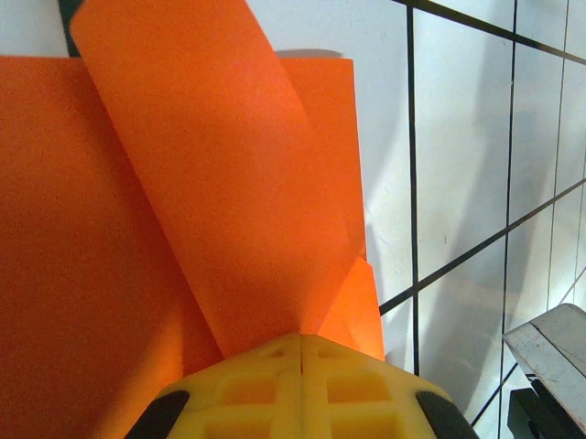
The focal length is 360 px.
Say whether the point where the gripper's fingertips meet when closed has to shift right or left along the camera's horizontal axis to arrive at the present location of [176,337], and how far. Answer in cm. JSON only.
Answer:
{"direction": "left", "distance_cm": 2.5}

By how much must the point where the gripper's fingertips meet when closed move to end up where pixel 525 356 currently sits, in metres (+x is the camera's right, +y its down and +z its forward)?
(0.067, 0.005, 0.010)

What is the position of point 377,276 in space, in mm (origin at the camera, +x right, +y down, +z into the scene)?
(28, 18, 119)

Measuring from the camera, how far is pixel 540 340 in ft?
0.345

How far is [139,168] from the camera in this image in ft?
0.203

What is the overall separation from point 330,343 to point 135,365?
0.138 feet

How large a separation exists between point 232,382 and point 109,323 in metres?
0.025

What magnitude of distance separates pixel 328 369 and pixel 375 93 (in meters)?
0.079

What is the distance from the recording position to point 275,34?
82mm

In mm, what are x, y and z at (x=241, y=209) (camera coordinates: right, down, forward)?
(-10, -2, 75)

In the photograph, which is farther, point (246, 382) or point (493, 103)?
point (493, 103)

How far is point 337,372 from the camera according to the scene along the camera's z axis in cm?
7.2

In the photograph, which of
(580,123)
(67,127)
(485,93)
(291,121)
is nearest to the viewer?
(67,127)

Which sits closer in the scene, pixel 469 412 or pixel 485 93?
pixel 485 93

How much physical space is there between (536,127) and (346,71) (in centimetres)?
18.2

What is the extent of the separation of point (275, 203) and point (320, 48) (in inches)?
1.69

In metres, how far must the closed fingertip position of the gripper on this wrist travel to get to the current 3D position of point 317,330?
0.008

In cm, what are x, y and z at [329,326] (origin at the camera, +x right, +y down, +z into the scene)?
(1.0, 2.9, 10.0)

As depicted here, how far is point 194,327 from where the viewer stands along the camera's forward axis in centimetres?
7.5

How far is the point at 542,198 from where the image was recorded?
0.798 ft

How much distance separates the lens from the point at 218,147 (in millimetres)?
70

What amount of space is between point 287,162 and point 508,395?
0.247 metres

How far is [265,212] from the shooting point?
0.080m

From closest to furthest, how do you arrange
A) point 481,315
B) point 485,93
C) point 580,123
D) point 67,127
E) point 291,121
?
point 67,127 < point 291,121 < point 485,93 < point 481,315 < point 580,123

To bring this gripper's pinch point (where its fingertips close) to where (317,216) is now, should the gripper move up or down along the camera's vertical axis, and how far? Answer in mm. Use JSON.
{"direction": "up", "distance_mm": 36}

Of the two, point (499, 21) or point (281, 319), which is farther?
point (499, 21)

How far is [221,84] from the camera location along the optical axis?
6.8 centimetres
